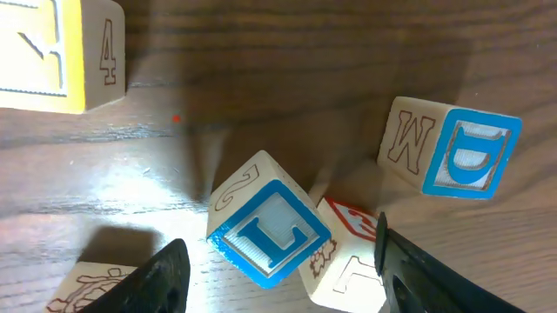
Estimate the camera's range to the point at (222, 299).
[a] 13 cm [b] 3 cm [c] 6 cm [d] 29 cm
a
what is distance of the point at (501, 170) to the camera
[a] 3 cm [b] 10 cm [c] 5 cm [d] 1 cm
b
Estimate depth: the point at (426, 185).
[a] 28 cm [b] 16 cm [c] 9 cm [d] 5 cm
c
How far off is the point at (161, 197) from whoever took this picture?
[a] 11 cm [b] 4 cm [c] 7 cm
a
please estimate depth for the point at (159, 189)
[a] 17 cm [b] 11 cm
b
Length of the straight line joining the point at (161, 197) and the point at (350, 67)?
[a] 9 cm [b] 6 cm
a
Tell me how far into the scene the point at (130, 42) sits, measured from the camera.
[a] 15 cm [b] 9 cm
b
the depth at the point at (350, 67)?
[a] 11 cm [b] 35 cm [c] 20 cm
a
